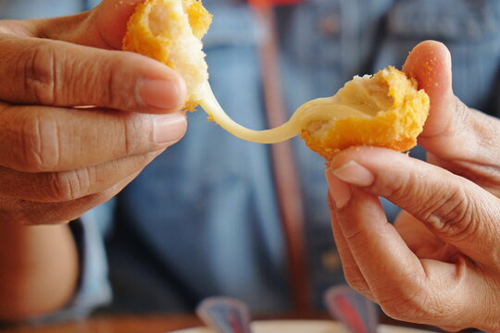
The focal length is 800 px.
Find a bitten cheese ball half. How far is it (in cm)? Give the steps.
Position in the image: (371, 115)
Opposite edges: (304, 139), (427, 95)
Span in the image = √((427 - 304)² + (139 - 95)²) = 131 px
Actual span ≈ 4.0 cm
Distance = focal length × actual span / span in the image = 800 × 4.0 / 131 = 24.4 cm
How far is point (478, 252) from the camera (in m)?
0.261
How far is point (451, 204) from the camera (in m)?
0.247
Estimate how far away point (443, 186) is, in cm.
24.3
